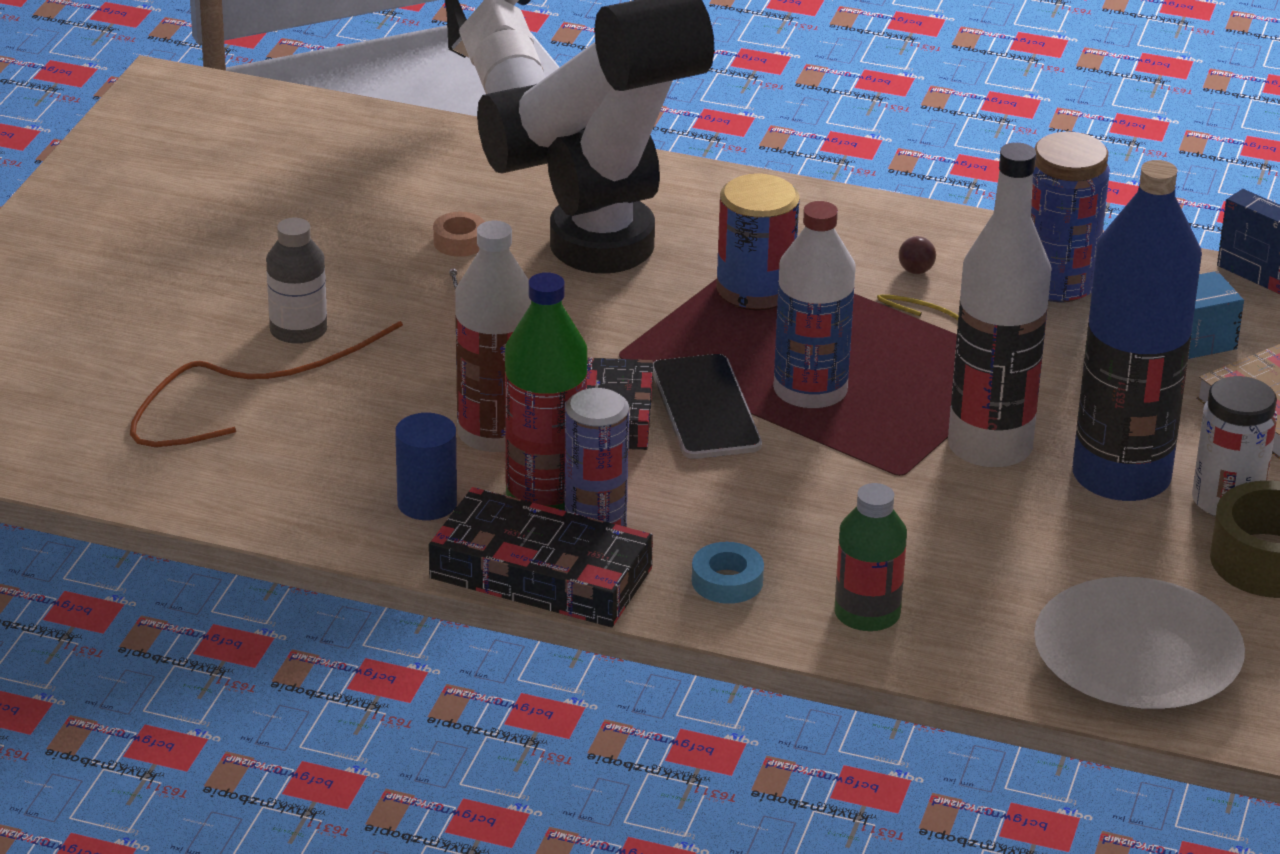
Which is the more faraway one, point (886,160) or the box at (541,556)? Point (886,160)
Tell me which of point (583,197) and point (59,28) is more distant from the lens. Point (59,28)
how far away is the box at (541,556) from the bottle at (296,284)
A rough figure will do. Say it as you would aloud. Forty-three centimetres
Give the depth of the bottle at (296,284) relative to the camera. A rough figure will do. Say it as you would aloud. Three hundred fifteen centimetres
